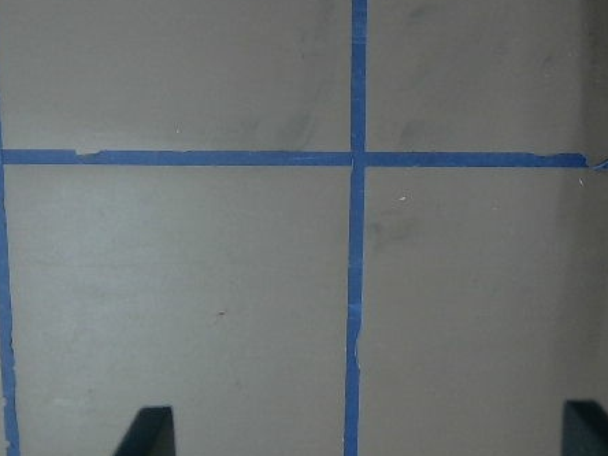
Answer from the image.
Tell me the distance from the viewpoint to the spot at pixel x=397, y=47. Answer in m. Leave out the unit.
0.409
Is the spot at pixel x=111, y=59 less than 0.9 m away from where the picture was taken? (Y/N)
Y
In this image, is the spot at pixel x=326, y=258 over 0.7 m away from the camera? (Y/N)
N
How far does the camera sit from the spot at pixel x=163, y=118, in m? Leave out the unit.
0.424
